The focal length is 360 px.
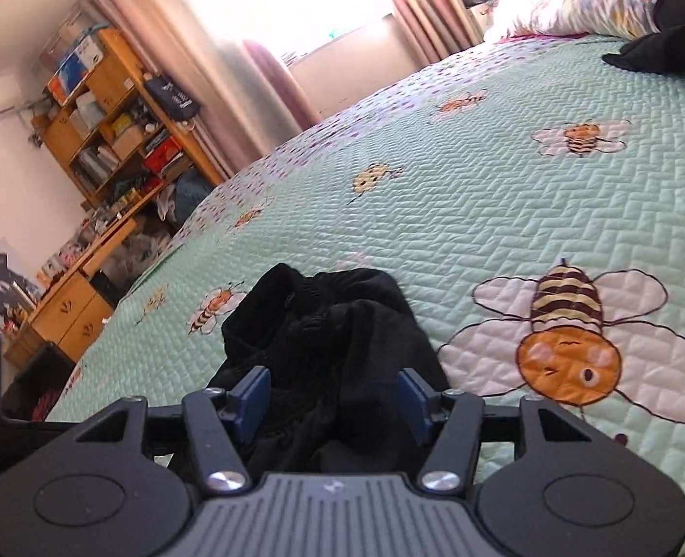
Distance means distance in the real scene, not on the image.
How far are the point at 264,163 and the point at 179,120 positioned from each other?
1082 mm

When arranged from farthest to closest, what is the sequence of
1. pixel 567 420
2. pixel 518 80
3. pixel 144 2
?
1. pixel 144 2
2. pixel 518 80
3. pixel 567 420

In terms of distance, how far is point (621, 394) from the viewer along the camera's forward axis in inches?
5.97

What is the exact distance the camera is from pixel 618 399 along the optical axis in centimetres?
15.1

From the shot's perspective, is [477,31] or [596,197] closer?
[596,197]

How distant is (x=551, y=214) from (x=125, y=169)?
9.088 ft

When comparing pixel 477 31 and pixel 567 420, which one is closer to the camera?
pixel 567 420

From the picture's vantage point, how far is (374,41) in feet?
7.175

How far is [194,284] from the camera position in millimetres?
723

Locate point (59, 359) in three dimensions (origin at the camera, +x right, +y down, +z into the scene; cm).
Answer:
(-113.2, 31.9, 110.9)

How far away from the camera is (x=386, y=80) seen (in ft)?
7.658

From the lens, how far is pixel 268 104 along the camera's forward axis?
230.1cm

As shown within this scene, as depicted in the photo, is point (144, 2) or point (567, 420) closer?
point (567, 420)

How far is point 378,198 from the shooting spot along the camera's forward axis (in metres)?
0.536

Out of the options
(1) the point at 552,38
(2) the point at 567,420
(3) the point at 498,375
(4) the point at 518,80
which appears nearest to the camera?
(2) the point at 567,420

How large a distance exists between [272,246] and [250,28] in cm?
229.3

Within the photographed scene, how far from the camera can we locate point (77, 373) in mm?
759

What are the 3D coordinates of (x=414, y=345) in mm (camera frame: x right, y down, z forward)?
(49, 45, 243)

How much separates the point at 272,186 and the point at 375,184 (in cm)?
56.9

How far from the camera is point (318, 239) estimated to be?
538 mm

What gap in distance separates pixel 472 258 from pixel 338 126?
3.696 feet

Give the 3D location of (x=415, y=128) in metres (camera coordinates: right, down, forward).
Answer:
(0.159, -0.328, 0.740)

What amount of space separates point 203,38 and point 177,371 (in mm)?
2539
